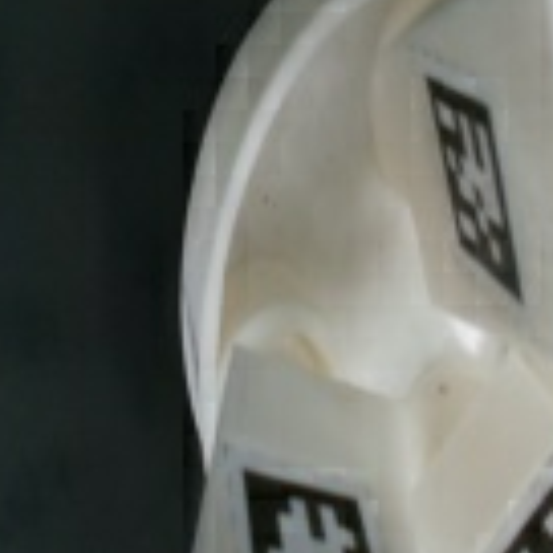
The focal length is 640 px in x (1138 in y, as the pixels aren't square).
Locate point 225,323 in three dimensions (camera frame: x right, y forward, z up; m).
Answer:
(-0.011, 0.143, -0.006)

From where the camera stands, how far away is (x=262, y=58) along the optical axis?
14.5 cm

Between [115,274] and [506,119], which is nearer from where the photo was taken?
[506,119]

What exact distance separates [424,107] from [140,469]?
92mm

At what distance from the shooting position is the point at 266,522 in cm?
9.5

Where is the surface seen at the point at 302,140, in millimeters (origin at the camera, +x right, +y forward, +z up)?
(6, 156, 18)

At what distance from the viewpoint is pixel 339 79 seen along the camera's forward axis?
0.506ft

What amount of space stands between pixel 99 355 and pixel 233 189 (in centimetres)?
5.1

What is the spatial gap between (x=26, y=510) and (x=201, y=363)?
5.9cm

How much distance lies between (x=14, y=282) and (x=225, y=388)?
69 millimetres

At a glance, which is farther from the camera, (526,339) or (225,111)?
(225,111)

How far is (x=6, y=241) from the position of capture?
0.496 feet

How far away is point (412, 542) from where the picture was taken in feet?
0.342

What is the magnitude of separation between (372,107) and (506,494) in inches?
2.36

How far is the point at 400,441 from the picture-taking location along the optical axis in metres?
0.120

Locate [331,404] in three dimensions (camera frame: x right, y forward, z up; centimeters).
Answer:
(1.0, 11.9, -1.3)

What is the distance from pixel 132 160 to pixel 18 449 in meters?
0.049

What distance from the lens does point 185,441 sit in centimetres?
17.0

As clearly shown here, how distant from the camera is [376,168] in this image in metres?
0.161

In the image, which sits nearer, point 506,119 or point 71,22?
point 506,119

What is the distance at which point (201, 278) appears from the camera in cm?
13.8
